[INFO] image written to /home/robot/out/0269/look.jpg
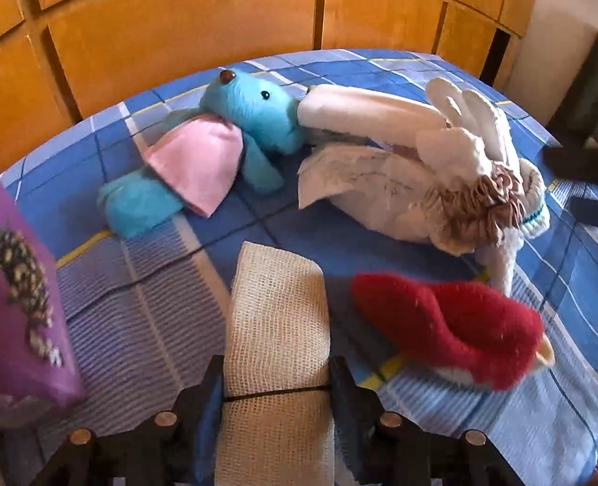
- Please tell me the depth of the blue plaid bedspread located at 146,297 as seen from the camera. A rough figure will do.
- Somewhere near 15 cm.
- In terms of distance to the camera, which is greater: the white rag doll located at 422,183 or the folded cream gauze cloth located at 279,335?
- The white rag doll is further.
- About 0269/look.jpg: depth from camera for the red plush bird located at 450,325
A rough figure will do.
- Looks like 13 cm.
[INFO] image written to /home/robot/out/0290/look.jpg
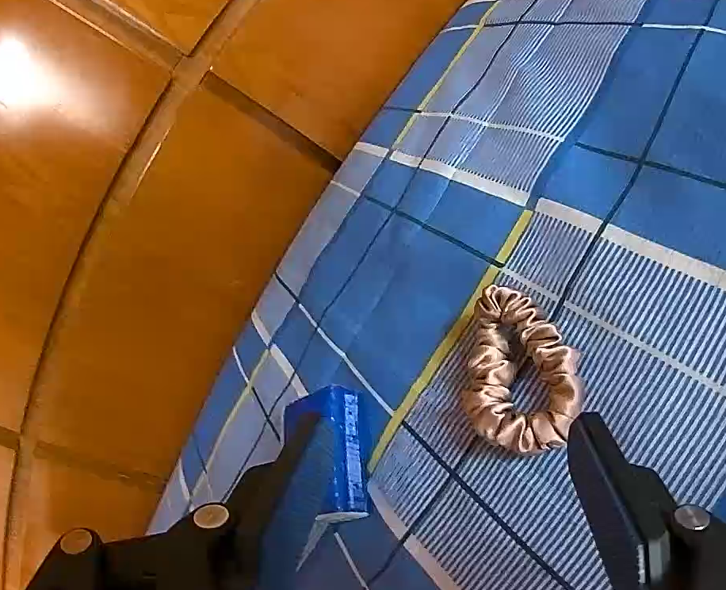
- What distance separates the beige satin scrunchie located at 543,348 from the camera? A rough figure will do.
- 19 cm from the camera.
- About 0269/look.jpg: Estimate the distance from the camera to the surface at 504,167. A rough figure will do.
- I'd say 14 cm.
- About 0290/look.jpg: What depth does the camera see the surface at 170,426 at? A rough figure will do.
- Depth: 46 cm.
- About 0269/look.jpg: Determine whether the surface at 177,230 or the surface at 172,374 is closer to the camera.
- Looks like the surface at 172,374.
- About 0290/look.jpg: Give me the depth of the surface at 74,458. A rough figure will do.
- It's 42 cm away.
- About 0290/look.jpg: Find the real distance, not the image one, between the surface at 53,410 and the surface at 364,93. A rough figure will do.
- My estimate is 43 cm.
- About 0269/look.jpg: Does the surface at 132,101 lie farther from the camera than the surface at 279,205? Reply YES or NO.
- YES
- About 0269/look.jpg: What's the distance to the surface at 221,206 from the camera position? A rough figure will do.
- Estimated at 20 cm.
